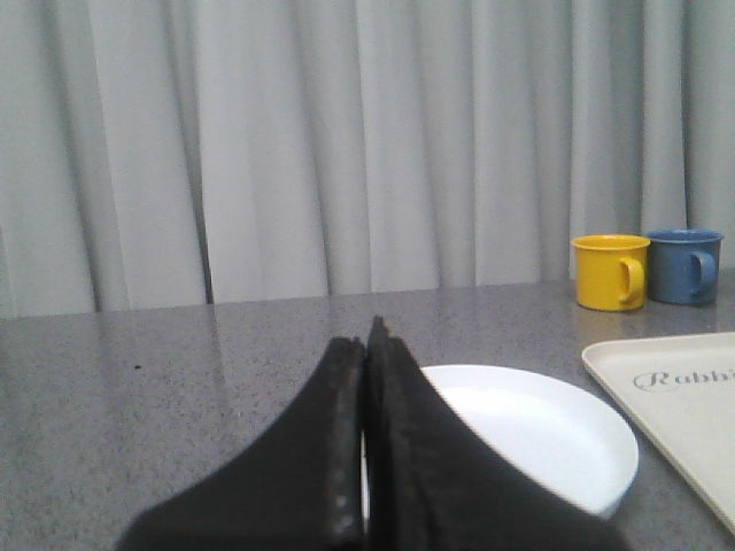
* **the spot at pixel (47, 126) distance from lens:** 685 mm
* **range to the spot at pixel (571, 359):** 472 mm
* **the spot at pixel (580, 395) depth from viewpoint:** 366 mm
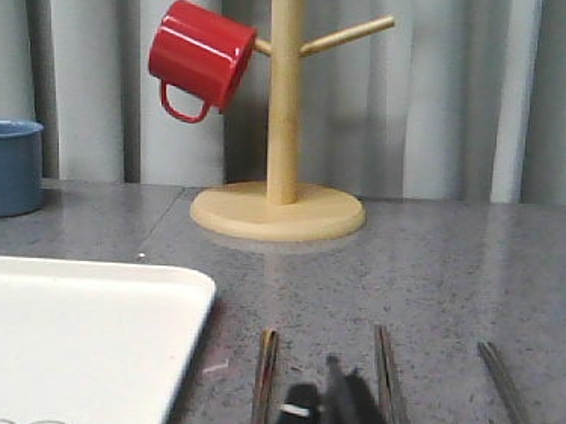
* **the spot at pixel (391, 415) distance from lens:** 333 mm
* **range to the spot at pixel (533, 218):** 672 mm
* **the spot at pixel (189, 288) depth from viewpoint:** 456 mm
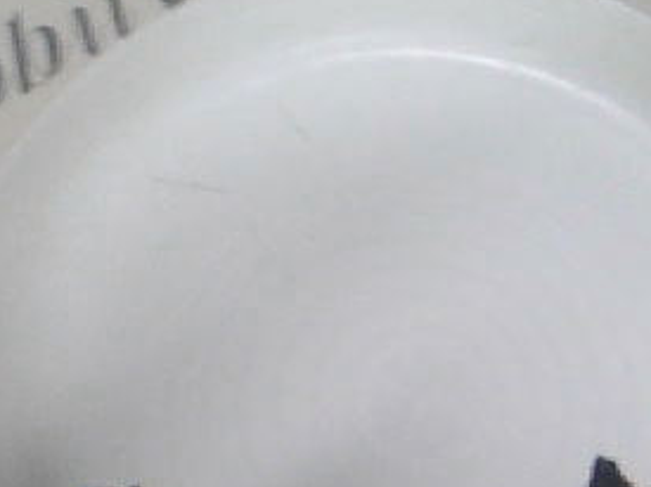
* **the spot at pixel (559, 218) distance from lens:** 246 mm
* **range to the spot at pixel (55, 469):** 217 mm
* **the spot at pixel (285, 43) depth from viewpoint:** 245 mm
